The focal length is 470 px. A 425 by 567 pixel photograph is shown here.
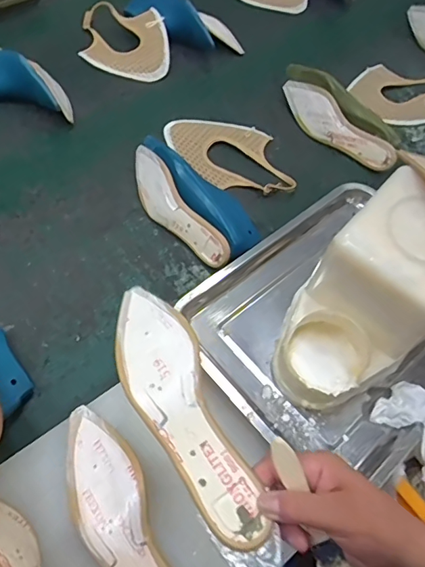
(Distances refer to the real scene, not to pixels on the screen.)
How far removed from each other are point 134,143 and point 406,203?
489mm

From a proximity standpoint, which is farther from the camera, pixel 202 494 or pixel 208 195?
pixel 208 195

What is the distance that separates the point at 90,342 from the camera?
61.9 centimetres

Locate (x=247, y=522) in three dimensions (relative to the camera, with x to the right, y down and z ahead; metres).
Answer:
(0.025, 0.178, 0.366)

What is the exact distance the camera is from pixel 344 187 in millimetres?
741

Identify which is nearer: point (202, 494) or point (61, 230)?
point (202, 494)

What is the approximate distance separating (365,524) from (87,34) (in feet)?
3.342

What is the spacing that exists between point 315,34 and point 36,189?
2.738 feet

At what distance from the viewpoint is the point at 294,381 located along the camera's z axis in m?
0.528

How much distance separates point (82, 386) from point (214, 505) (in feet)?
0.899

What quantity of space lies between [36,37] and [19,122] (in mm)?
290

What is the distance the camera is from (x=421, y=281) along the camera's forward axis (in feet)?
1.519

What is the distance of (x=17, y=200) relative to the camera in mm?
725

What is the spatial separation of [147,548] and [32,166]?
593 millimetres

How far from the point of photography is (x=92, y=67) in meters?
0.924

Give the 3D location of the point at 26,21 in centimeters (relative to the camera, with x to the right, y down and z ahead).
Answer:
(-41.5, -58.5, 99.0)

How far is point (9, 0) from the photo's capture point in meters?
1.016

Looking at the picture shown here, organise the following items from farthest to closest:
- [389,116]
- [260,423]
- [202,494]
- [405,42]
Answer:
[405,42] → [389,116] → [260,423] → [202,494]

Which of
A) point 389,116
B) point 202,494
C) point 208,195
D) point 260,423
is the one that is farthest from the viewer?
point 389,116

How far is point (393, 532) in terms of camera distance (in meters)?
0.361

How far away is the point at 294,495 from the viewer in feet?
1.196

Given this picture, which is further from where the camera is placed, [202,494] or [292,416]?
[292,416]

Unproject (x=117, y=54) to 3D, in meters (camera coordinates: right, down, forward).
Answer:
(-0.198, -0.479, 0.940)
